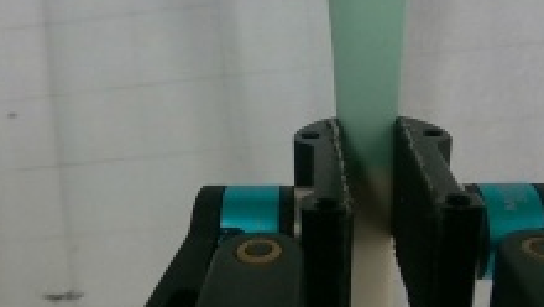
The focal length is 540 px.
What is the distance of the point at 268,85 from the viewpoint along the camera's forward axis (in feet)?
0.47

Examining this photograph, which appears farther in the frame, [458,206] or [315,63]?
[315,63]

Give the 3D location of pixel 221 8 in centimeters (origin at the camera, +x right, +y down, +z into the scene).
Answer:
(-1.3, -3.9, 14.6)

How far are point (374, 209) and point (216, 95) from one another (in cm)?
5.3

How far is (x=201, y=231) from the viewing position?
8.6 cm

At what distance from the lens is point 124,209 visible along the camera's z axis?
150mm

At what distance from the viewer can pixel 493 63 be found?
137 millimetres

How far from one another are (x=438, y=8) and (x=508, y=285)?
0.302 feet

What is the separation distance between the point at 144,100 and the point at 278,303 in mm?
100

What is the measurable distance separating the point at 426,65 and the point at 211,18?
2.32 inches

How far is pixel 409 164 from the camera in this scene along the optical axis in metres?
0.09

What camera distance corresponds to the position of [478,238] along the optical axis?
76 mm

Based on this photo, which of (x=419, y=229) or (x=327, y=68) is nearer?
(x=419, y=229)

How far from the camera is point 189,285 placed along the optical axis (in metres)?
0.07

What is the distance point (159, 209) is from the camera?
0.490 ft

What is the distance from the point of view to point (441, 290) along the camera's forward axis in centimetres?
7.9

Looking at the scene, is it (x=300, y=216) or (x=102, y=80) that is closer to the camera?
(x=300, y=216)

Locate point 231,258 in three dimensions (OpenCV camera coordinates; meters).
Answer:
(-0.005, 0.014, 0.070)

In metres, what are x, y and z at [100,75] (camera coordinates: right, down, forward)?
(-0.047, -0.021, 0.151)

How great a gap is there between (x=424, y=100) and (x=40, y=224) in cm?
11.0

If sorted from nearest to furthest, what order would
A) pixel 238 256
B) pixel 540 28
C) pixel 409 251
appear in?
pixel 238 256
pixel 409 251
pixel 540 28

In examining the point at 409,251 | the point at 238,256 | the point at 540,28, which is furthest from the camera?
the point at 540,28

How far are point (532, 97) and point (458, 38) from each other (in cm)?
2.5
